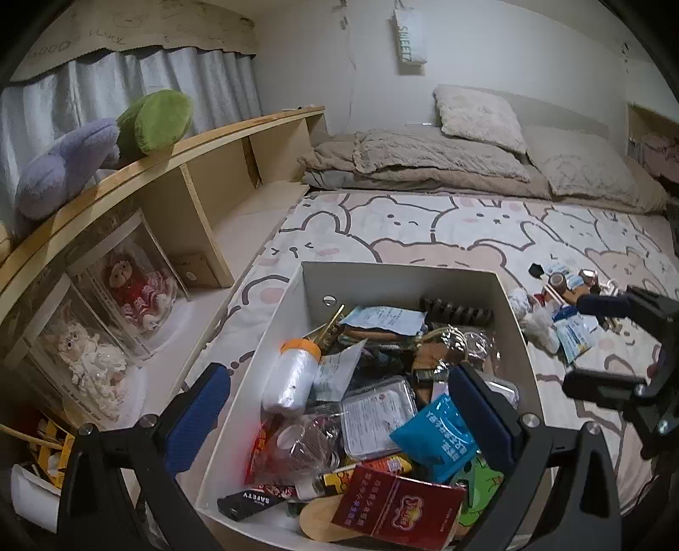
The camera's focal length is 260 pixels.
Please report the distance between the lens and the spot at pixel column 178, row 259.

42.7 centimeters

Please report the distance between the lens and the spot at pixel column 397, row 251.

56.3 centimeters

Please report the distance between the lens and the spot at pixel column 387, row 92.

96.7 centimeters

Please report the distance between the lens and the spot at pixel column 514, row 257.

50.4 centimeters

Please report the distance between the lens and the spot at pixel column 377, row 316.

31.8 centimeters

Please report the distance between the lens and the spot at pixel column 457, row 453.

16.3 centimeters

